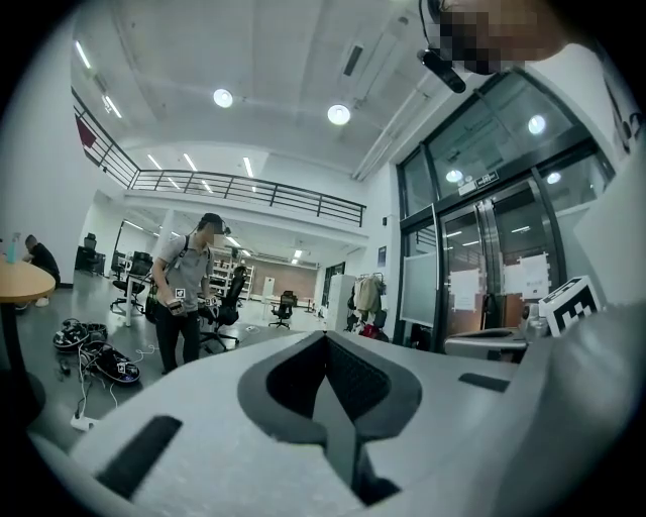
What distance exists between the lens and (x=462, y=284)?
5.543ft

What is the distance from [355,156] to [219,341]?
557.0 centimetres

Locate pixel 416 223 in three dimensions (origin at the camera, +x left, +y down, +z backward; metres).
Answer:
(-1.911, -0.708, -2.780)

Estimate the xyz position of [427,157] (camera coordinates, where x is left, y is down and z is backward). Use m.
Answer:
(-2.281, -2.210, -2.559)

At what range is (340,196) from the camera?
4.46 m

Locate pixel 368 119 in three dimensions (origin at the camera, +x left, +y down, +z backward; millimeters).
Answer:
(-1136, -3414, -2880)

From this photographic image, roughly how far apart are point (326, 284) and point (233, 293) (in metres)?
5.65

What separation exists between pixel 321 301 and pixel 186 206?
6.41 metres

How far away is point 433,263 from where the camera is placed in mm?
2300

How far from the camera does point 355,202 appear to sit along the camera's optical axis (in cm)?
453.6

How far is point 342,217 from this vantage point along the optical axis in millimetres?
4289

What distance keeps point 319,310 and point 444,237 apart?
6.18 meters

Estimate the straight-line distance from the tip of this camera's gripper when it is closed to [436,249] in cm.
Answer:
280.2

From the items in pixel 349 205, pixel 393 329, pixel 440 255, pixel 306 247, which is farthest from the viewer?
pixel 306 247

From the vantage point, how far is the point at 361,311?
9.560 ft

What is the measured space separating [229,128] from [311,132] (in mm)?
2643

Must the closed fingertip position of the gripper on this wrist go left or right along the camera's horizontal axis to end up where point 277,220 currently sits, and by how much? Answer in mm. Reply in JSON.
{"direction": "left", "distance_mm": 1143}

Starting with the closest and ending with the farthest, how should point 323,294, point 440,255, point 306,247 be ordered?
1. point 440,255
2. point 306,247
3. point 323,294

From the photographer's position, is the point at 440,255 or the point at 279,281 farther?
the point at 279,281

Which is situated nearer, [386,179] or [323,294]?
[386,179]

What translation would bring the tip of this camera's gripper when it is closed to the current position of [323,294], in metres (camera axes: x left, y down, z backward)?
(-0.032, 1.686, -7.081)

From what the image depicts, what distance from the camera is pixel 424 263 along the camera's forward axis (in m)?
2.50

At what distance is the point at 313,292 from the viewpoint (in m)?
7.88

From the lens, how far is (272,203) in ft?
12.59

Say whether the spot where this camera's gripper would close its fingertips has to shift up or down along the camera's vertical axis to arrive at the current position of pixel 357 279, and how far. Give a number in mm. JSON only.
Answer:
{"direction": "down", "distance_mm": 468}

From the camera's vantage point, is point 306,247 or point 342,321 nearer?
point 342,321

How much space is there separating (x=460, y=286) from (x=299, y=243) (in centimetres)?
456.6
